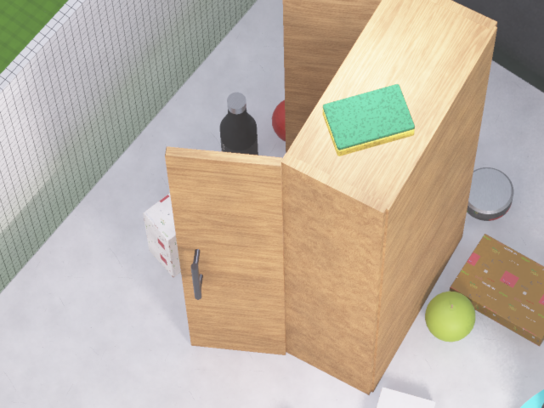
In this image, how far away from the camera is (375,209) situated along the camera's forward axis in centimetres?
266.0

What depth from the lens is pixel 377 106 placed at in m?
2.69

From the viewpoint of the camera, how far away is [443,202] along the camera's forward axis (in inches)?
119.66

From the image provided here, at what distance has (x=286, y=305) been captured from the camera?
3.13 meters

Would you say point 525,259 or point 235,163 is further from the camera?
point 525,259

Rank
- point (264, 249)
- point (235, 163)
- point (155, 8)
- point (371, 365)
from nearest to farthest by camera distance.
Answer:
1. point (235, 163)
2. point (264, 249)
3. point (371, 365)
4. point (155, 8)

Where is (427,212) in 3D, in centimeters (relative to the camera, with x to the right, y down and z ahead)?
(22.1, 1.3, 294.8)

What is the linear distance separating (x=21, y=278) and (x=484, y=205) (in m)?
0.76

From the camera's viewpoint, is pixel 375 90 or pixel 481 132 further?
pixel 481 132

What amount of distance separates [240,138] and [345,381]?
420 millimetres

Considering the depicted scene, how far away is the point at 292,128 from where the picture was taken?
3.24 m

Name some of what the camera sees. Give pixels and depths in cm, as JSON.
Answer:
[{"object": "bottle", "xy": [238, 127], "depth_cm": 328.8}, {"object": "box", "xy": [505, 287], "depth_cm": 331.5}]

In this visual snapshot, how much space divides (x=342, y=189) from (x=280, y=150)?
797mm

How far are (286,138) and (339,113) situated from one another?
1.931 feet

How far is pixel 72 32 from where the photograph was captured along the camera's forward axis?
321.7 cm

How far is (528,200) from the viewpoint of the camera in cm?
341.6

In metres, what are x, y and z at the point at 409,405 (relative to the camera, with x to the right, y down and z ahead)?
(0.215, 0.316, 3.241)

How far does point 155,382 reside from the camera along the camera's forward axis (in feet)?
10.79
